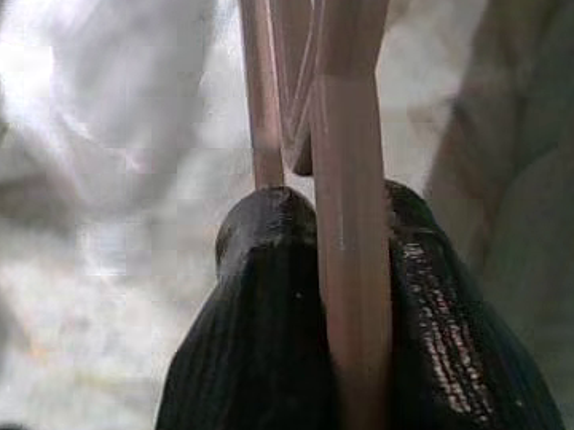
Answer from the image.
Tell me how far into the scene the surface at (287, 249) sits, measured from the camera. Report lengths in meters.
about 0.072 meters
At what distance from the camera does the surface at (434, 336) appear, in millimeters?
about 62 millimeters
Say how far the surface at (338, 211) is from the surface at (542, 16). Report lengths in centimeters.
about 104.1 centimeters
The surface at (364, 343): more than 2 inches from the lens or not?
yes
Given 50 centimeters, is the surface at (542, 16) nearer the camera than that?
no
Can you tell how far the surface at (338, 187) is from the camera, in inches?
about 2.6 inches
